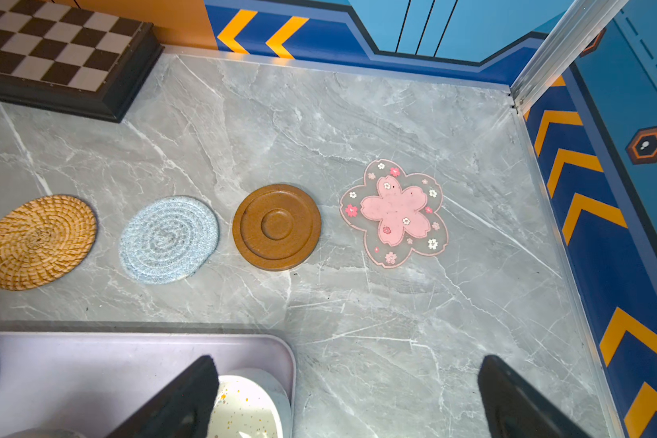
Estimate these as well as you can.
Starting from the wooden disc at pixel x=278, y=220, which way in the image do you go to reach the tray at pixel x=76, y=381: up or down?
Down

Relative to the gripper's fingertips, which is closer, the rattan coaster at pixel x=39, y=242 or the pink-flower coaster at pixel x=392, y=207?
The pink-flower coaster

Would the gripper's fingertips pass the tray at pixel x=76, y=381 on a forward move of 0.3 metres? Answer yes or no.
Yes

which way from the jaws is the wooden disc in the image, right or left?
Left

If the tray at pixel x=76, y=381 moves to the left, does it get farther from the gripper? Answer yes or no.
Yes

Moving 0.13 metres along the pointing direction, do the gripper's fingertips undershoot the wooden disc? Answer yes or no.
Yes

